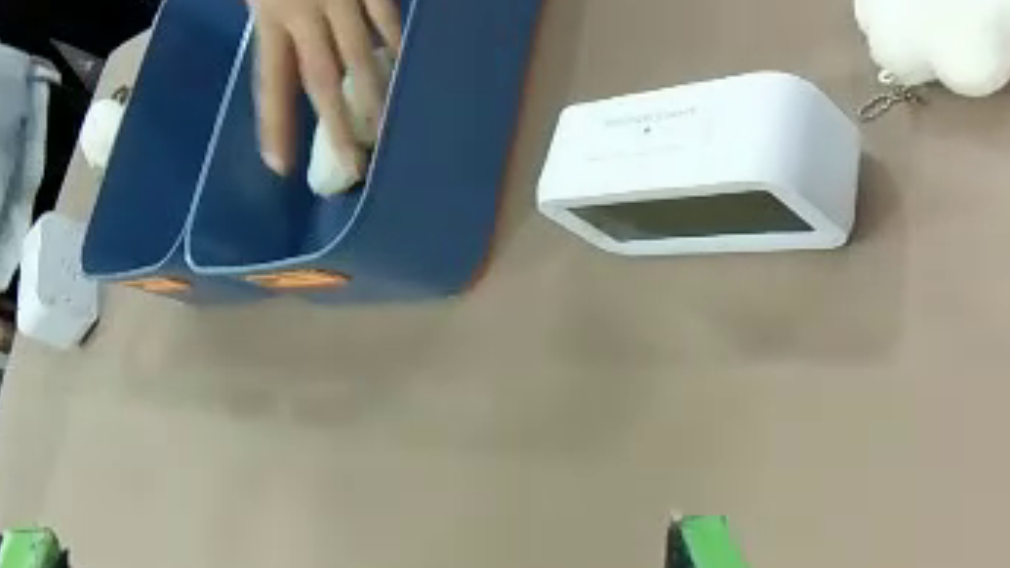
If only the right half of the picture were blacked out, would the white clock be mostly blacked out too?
Yes
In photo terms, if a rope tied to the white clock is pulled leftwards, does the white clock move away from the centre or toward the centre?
Toward the centre
